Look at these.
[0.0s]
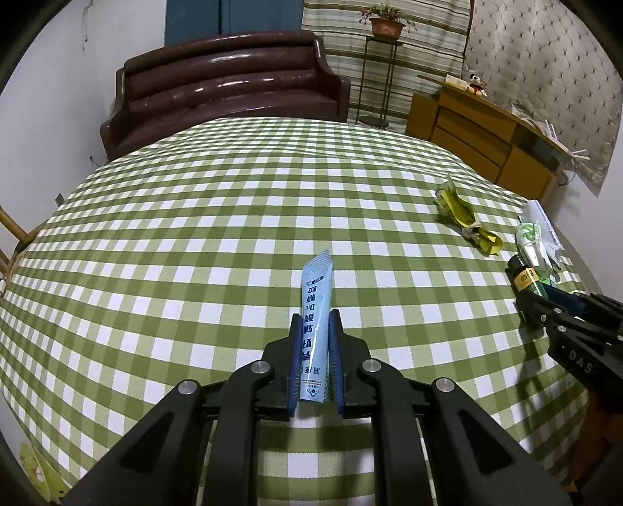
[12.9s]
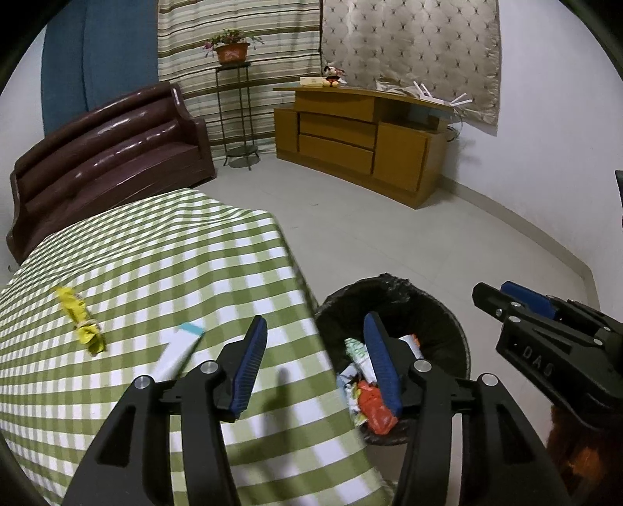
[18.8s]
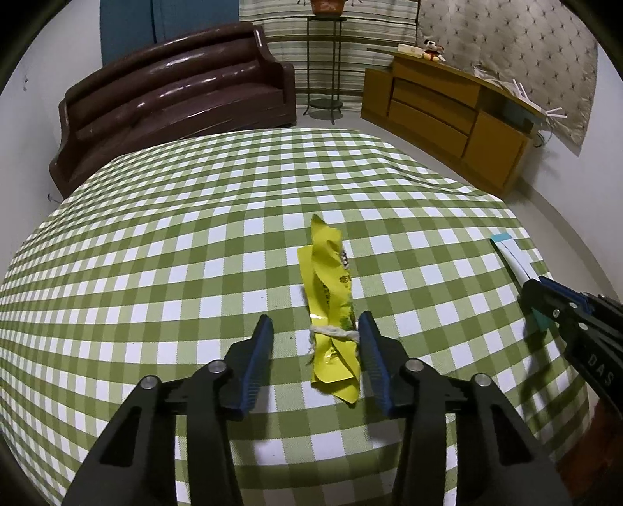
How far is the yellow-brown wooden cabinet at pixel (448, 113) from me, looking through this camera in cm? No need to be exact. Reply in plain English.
In this image, the depth of the yellow-brown wooden cabinet at pixel (448, 113) is roughly 111 cm.

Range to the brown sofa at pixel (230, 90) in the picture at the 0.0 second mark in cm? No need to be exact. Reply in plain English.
The camera is separated from the brown sofa at pixel (230, 90) in the picture at the 0.0 second mark by 144 cm.

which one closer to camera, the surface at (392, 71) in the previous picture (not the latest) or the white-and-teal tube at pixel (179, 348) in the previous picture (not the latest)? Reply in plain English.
Comparing the surface at (392, 71) in the previous picture (not the latest) and the white-and-teal tube at pixel (179, 348) in the previous picture (not the latest), the smaller distance from the camera belongs to the white-and-teal tube at pixel (179, 348) in the previous picture (not the latest).

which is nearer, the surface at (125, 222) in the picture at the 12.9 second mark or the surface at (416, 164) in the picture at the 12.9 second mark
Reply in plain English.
Looking at the surface at (125, 222) in the picture at the 12.9 second mark and the surface at (416, 164) in the picture at the 12.9 second mark, what sits nearer the lens is the surface at (125, 222) in the picture at the 12.9 second mark.

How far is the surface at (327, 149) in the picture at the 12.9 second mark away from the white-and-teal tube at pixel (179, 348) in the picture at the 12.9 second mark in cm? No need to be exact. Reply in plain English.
The vector from the surface at (327, 149) in the picture at the 12.9 second mark to the white-and-teal tube at pixel (179, 348) in the picture at the 12.9 second mark has a length of 170 cm.

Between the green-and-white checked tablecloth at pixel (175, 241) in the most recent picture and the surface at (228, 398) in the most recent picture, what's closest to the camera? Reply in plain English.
Depth-wise, of the green-and-white checked tablecloth at pixel (175, 241) in the most recent picture and the surface at (228, 398) in the most recent picture, the nearer is the surface at (228, 398) in the most recent picture.

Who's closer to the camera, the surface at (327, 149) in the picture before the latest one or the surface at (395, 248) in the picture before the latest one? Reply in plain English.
Between the surface at (327, 149) in the picture before the latest one and the surface at (395, 248) in the picture before the latest one, the one more in the foreground is the surface at (395, 248) in the picture before the latest one.

